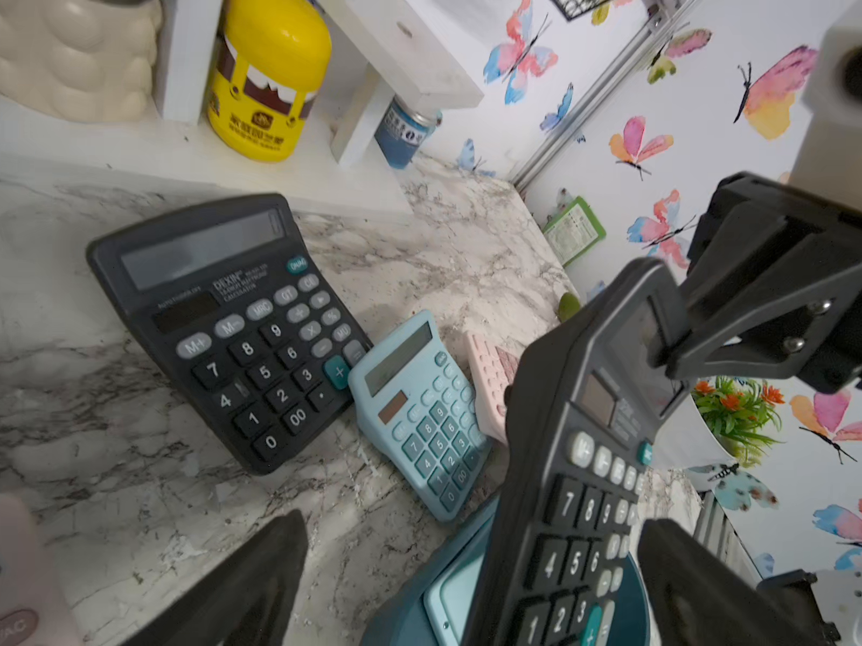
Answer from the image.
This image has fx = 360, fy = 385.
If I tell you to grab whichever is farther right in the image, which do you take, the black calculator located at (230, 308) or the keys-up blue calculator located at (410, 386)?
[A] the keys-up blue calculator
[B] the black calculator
A
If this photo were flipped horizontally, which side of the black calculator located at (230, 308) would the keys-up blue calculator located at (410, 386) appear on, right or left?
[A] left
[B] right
A
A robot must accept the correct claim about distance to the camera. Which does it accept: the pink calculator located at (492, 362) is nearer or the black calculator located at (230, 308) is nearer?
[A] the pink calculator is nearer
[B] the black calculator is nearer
B
